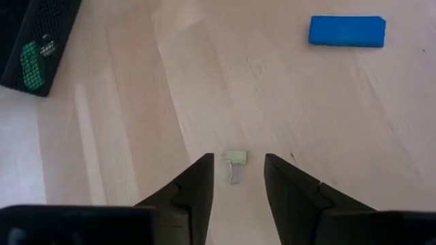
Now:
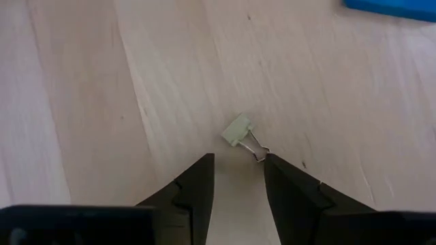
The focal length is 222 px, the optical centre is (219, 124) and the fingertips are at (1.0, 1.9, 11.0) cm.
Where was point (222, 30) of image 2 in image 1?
[230, 71]
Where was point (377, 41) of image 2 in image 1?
[338, 67]
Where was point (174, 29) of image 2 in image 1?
[200, 76]
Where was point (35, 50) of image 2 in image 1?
[117, 96]
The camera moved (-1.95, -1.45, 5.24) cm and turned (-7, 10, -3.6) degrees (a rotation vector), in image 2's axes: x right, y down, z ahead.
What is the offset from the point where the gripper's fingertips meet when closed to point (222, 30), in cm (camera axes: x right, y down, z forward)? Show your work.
In image 1: (230, 71)
Lens distortion: small
Without the rotation = (230, 71) rotated by (7, -10, 3.6) degrees = (195, 40)
Disparity in x = 195 - 222 = -27 px
Pixels from centre = 195 - 219 = -24 px
Depth = (focal length · move right - pixels from centre · move ahead) / disparity = (222 · (-1.95) - (-24) · 5.24) / (-27) = (-432.9 - (-125.76)) / (-27) = -307.14 / (-27) = 11.4 cm
Right of the camera = (x - centre x) · depth / focal length = (222 - 219) · 11.4 / 222 = 0.2 cm
Down from the camera = (y - centre y) · depth / focal length = (30 - 124) · 11.4 / 222 = -4.8 cm
From the fingertips = (right, down, depth) - fingertips = (0.2, -4.8, 11.4) - (1.0, 1.9, 11.0) = (-0.8, -6.7, 0.4) cm
Would closing now pinch that exact spot? no
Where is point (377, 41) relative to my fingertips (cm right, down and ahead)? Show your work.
In image 1: (338, 67)
Lens distortion: small
Without the rotation = (338, 67) rotated by (7, -10, 3.6) degrees = (299, 49)
Disparity in x = 299 - 377 = -78 px
Pixels from centre = 299 - 219 = 80 px
Depth = (focal length · move right - pixels from centre · move ahead) / disparity = (222 · (-1.95) - 80 · 5.24) / (-78) = (-432.9 - 419.2) / (-78) = -852.1 / (-78) = 10.9 cm
Right of the camera = (x - centre x) · depth / focal length = (377 - 219) · 10.9 / 222 = 7.8 cm
Down from the camera = (y - centre y) · depth / focal length = (41 - 124) · 10.9 / 222 = -4.1 cm
From the fingertips = (right, down, depth) - fingertips = (7.8, -4.1, 10.9) - (1.0, 1.9, 11.0) = (6.8, -6.0, -0.1) cm
Would closing now pinch that exact spot? no
